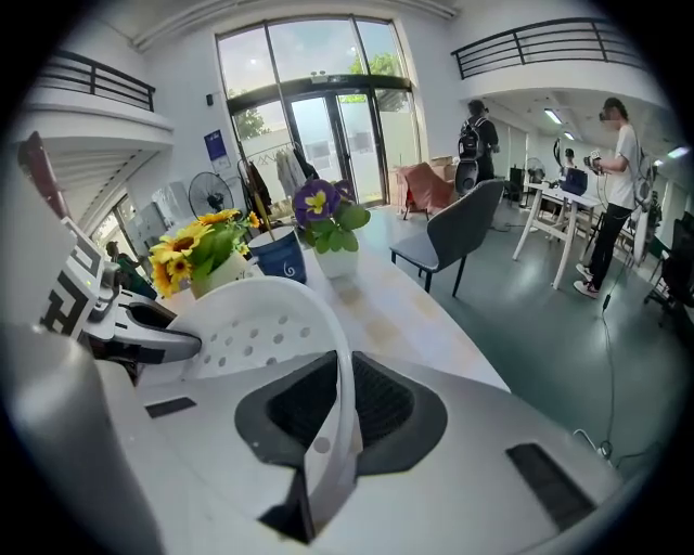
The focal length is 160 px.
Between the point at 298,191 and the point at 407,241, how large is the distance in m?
0.898

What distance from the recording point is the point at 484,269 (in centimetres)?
116.9

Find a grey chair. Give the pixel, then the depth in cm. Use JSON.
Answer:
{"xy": [457, 234], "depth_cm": 56.5}

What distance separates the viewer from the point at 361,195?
3133mm

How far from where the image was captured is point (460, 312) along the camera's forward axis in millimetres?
915

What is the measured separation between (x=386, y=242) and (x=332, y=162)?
199.8cm

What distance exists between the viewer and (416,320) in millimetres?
170

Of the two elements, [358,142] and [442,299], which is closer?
[442,299]

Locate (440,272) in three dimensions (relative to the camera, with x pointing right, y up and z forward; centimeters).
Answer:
(78.6, 1.7, 125.8)

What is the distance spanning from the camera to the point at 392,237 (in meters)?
1.974

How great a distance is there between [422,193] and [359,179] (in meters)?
1.575

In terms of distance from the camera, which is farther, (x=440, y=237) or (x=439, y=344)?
(x=440, y=237)

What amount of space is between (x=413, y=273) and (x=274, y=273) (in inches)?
50.48

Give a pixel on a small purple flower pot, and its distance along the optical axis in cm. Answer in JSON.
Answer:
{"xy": [322, 222], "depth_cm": 18.5}

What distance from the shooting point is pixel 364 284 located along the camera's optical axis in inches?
9.42

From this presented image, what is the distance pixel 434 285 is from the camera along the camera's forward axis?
1160 mm

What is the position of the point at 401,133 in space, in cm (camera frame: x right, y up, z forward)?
(112.2, 287.0, 263.3)

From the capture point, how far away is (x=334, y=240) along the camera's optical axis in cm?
19.1

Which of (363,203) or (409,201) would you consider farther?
(363,203)
